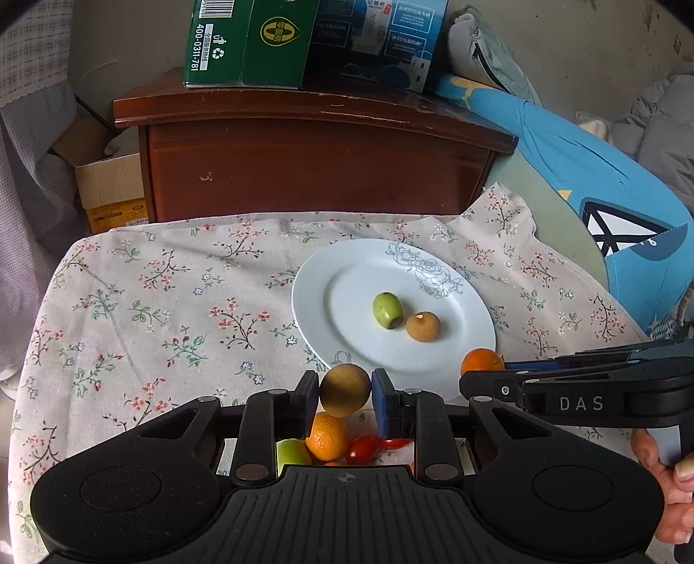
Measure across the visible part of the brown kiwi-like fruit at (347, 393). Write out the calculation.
Physical size ≈ 2.4 cm
Edges: (332, 368), (357, 411)
Size in pixels = sqrt((357 - 332)^2 + (411 - 368)^2) = 50 px
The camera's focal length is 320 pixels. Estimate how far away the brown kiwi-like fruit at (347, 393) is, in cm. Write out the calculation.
Distance from the camera = focal length * physical size / size in pixels = 320 * 2.4 / 50 = 15.4 cm
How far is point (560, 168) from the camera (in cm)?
31.4
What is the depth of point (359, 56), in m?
0.437
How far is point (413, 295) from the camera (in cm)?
33.6
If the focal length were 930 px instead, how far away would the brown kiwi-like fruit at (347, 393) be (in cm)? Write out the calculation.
Distance from the camera = focal length * physical size / size in pixels = 930 * 2.4 / 50 = 44.6 cm
